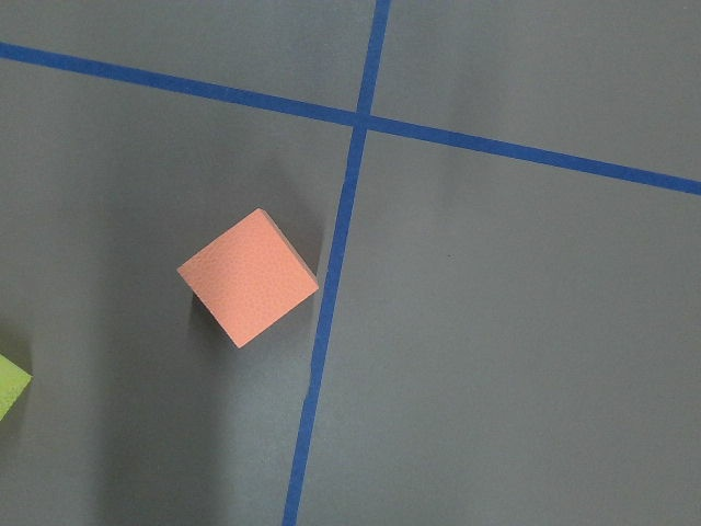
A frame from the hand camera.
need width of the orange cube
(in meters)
0.062 metres
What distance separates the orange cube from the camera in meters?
0.300 metres
